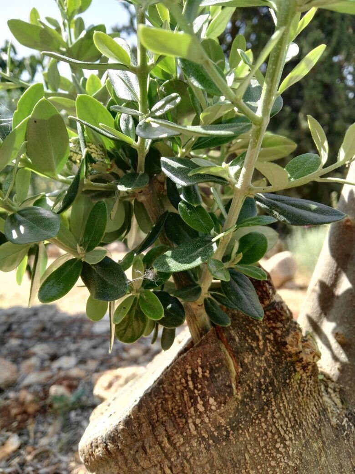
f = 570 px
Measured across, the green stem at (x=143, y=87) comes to 0.4 cm.
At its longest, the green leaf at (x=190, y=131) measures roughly 5.2 cm.
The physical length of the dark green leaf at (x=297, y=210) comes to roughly 5.3 cm.
